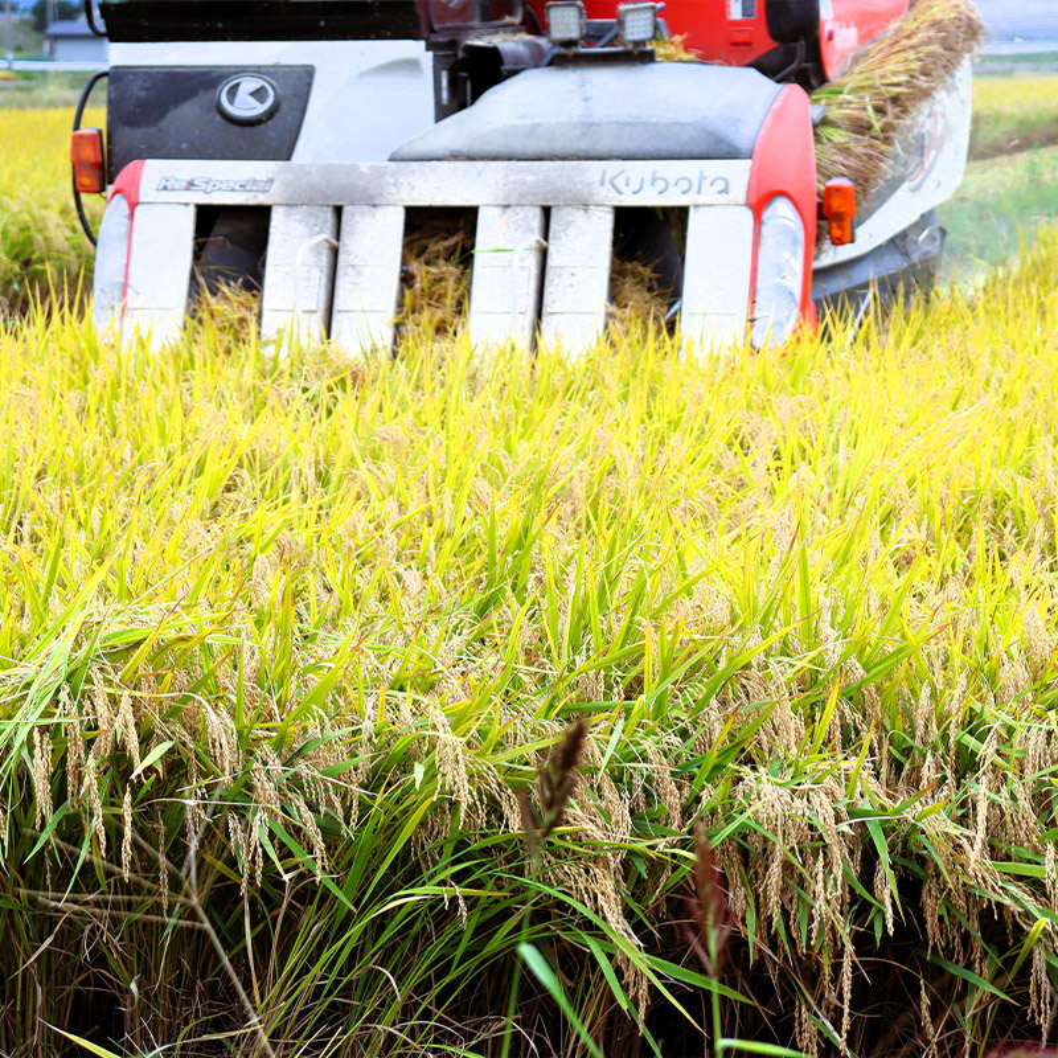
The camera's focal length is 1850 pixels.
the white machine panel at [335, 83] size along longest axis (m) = 0.8
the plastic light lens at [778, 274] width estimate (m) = 0.1
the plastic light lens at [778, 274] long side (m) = 0.3
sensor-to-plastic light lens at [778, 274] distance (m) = 4.2
